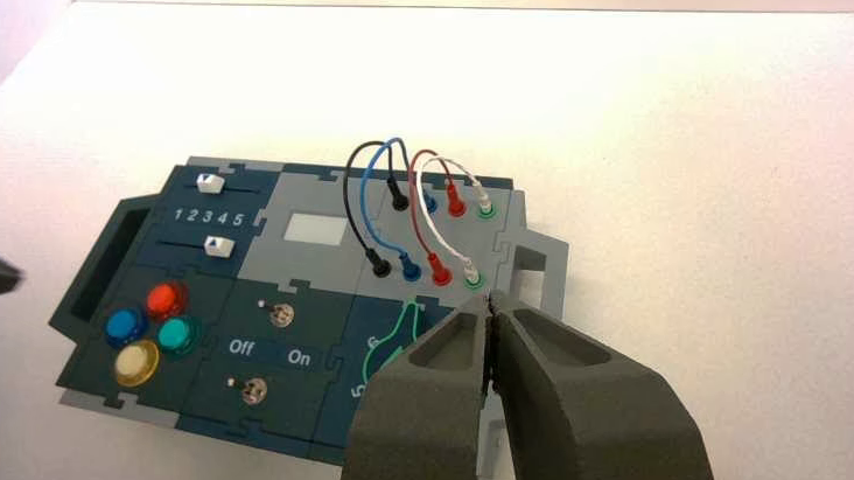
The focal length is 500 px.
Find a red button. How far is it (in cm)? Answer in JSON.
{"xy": [169, 296], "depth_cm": 37.0}
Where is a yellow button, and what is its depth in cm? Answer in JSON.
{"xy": [138, 357], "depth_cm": 35.0}
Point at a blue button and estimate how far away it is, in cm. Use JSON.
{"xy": [127, 321], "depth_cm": 36.5}
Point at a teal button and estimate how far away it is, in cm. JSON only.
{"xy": [176, 334], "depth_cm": 35.3}
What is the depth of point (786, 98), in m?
0.485
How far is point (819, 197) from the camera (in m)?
0.430
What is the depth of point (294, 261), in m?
0.379
